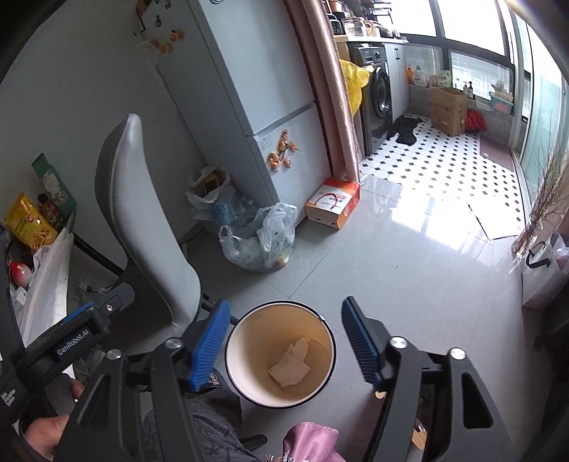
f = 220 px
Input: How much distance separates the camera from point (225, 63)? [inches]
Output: around 20.8 in
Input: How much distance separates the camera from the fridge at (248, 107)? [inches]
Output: around 26.7 in
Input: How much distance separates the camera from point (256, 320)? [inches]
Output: around 19.8 in
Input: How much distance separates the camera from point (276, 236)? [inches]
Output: around 37.1 in
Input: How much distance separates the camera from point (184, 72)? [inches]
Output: around 25.3 in
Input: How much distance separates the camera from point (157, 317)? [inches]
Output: around 20.1 in
